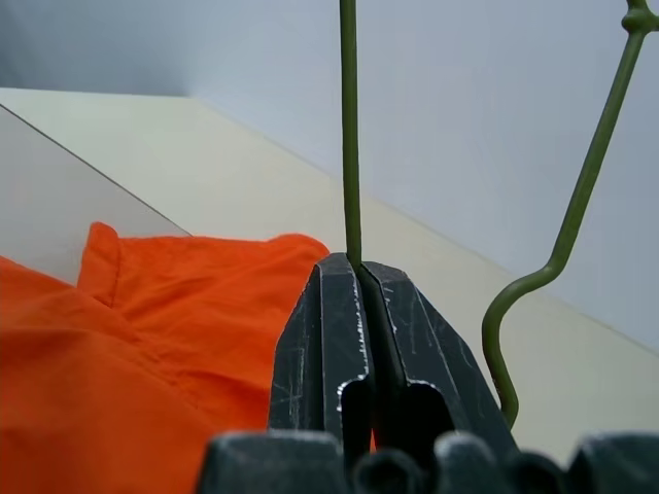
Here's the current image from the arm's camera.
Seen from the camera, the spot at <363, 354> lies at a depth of 6 centimeters.
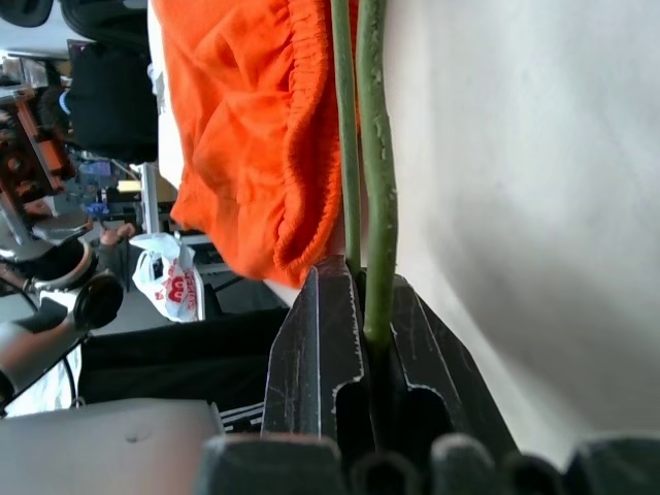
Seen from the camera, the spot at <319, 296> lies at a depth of 7 centimeters.
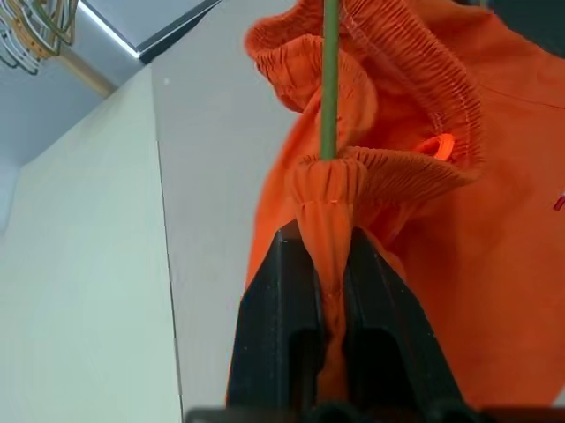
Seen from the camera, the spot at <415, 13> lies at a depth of 11 centimeters.
